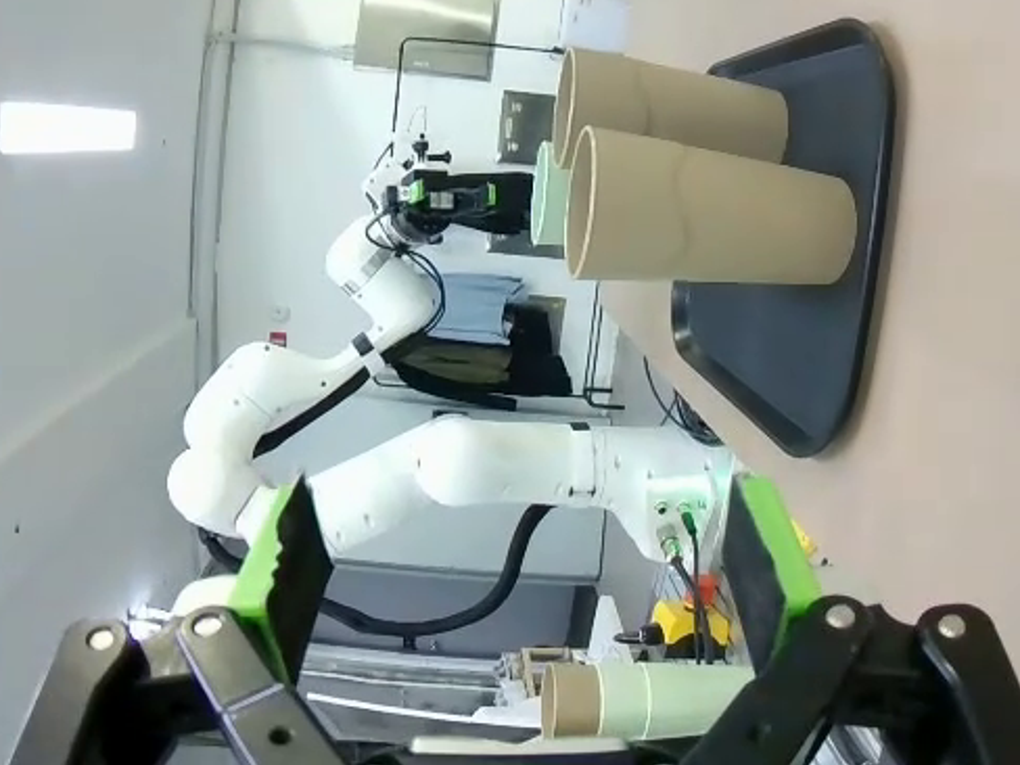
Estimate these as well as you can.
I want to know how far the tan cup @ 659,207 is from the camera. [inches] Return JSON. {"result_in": 15.2}
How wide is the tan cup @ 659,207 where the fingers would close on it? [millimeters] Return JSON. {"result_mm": 70}
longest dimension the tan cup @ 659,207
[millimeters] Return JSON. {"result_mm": 170}
